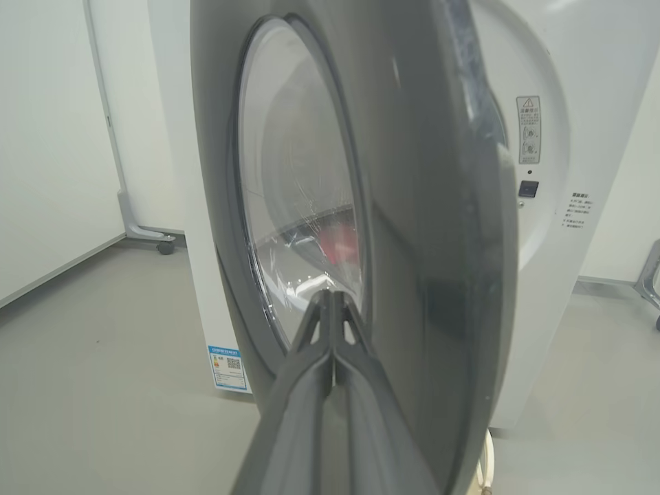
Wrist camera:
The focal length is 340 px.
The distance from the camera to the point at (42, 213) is 0.822 m.
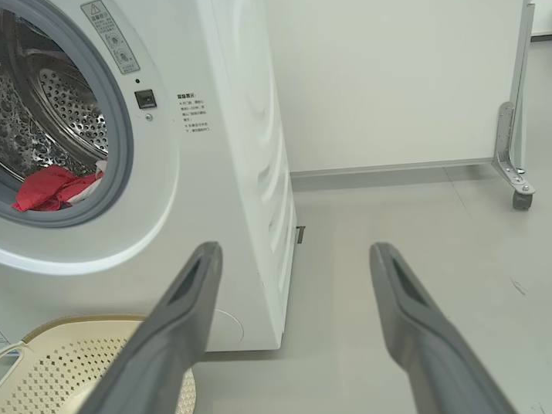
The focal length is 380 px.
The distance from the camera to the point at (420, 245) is 0.804 m.
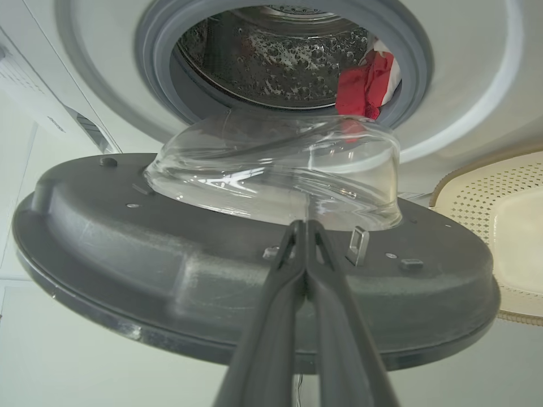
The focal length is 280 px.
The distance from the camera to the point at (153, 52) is 0.213 m.
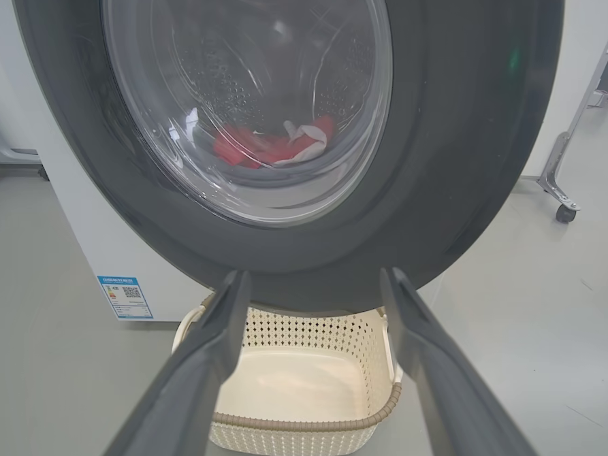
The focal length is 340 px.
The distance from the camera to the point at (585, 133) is 1.553 m.
